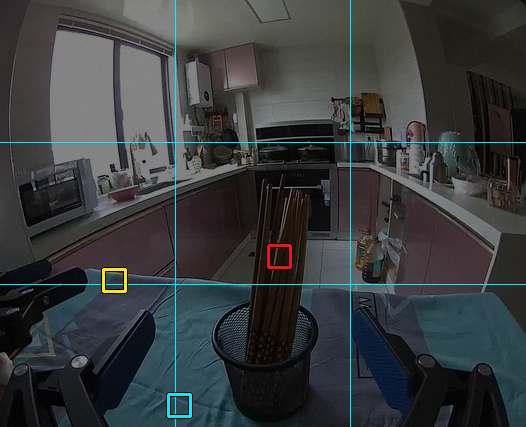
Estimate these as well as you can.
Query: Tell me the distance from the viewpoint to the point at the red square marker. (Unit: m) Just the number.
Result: 0.219
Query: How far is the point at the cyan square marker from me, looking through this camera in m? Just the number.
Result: 0.177
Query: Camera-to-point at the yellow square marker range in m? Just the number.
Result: 0.426
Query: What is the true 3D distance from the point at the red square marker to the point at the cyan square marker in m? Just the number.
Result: 0.189
